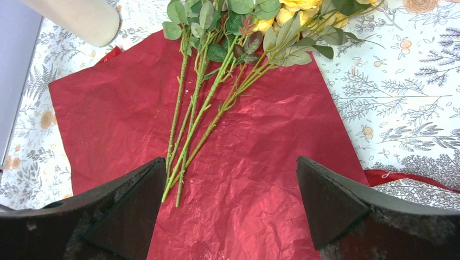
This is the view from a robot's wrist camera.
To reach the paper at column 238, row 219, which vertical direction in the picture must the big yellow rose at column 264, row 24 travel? down
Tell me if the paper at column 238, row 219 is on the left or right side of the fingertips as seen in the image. right
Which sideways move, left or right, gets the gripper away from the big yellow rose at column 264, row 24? left
